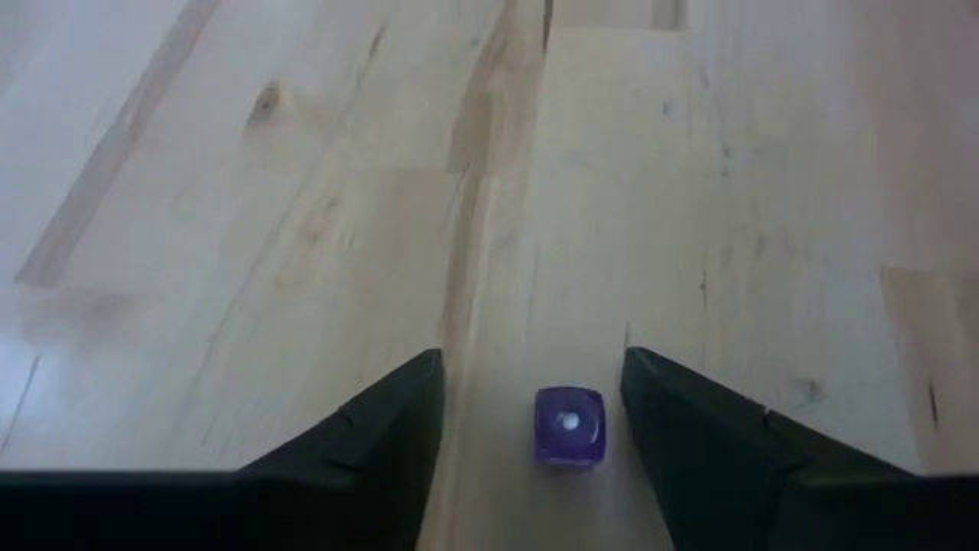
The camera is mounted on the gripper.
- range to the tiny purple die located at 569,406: 3.6 inches.
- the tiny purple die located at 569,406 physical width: 0.5 inches.
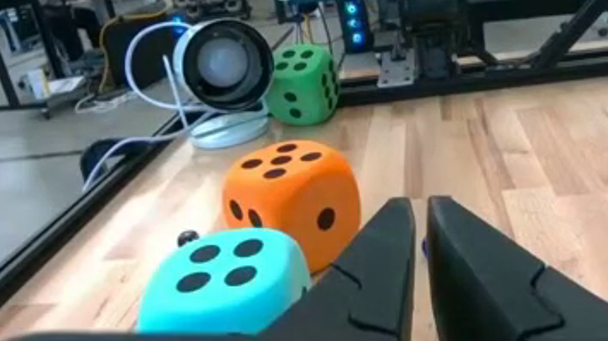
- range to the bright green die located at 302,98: 27.1 inches.
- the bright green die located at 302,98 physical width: 3.4 inches.
